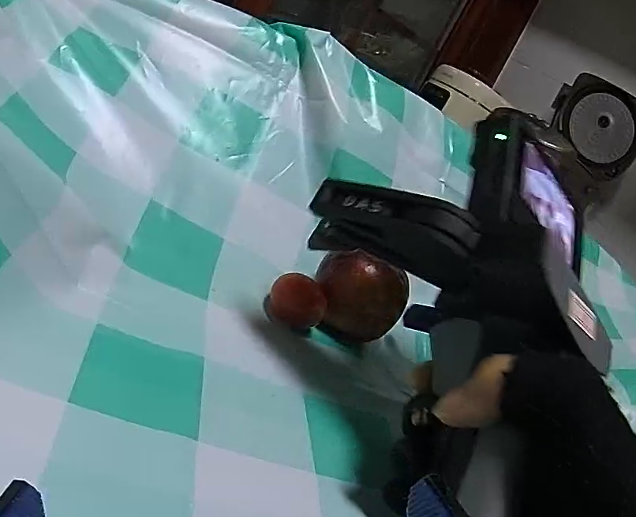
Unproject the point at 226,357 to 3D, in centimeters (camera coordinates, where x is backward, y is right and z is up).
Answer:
(-24.8, -4.8, -5.2)

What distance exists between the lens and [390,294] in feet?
1.03

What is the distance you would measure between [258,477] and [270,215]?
209 mm

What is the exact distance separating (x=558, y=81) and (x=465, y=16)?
35.7 centimetres

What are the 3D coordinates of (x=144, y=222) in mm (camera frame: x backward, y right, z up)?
(-292, -108, 25)

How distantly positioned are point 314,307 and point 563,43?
143.5cm

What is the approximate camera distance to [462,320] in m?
0.20

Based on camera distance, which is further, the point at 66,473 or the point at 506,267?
the point at 506,267

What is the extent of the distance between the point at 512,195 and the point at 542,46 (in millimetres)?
1457

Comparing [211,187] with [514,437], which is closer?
[514,437]

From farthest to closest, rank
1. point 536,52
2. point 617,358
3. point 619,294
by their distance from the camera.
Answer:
point 536,52 → point 619,294 → point 617,358

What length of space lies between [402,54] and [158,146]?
4.603 ft

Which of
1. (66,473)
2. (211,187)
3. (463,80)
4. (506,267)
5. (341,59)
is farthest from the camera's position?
(463,80)

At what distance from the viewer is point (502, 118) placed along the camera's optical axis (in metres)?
0.24

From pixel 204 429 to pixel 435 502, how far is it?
12.3cm

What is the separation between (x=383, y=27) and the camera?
59.74 inches

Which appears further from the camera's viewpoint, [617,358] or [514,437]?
[617,358]

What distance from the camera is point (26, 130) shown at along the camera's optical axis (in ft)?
0.74

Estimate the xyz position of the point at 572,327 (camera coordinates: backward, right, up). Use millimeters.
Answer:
(-167, 98, -21)

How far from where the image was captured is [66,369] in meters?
0.18

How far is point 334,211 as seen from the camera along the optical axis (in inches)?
9.59

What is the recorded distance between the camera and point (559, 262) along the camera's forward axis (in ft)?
0.56

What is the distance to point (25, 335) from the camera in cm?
18.0
